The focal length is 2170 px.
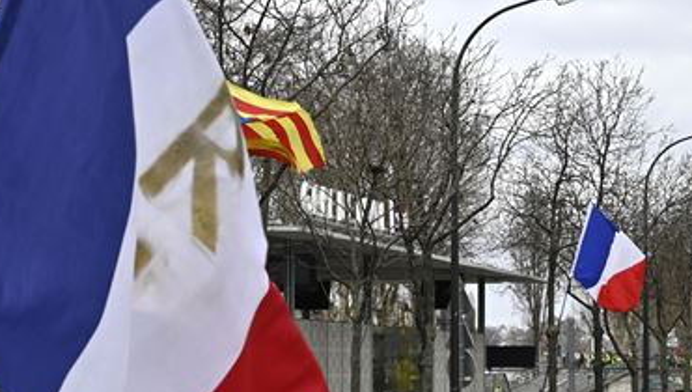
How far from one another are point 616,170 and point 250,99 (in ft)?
108

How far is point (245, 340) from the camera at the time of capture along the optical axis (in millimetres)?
4985

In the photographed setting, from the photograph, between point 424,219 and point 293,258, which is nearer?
point 424,219

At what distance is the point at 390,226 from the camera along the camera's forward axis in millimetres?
37867

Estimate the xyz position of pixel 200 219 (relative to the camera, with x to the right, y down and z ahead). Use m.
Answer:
(-0.33, 0.05, 4.95)

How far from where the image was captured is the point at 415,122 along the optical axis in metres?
35.7

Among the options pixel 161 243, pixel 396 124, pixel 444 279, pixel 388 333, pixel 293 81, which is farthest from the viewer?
pixel 444 279

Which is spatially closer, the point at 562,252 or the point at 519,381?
the point at 562,252

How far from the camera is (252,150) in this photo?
1380cm

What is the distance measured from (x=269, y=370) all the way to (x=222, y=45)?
1866 cm

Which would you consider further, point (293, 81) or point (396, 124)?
point (396, 124)

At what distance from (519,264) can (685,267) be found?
1308 cm

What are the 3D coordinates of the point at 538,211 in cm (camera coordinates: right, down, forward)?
(413, 34, 4663)

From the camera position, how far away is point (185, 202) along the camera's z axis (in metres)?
4.94

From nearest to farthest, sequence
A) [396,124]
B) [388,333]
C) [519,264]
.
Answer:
[396,124] → [388,333] → [519,264]

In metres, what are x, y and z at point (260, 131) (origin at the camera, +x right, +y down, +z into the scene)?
(-0.53, -0.40, 13.51)

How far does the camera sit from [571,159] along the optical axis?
1794 inches

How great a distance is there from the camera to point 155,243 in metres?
4.89

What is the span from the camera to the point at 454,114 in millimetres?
27713

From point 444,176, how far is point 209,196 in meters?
30.9

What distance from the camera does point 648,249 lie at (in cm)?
4447

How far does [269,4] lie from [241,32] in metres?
2.39

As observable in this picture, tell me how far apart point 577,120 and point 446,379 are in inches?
304
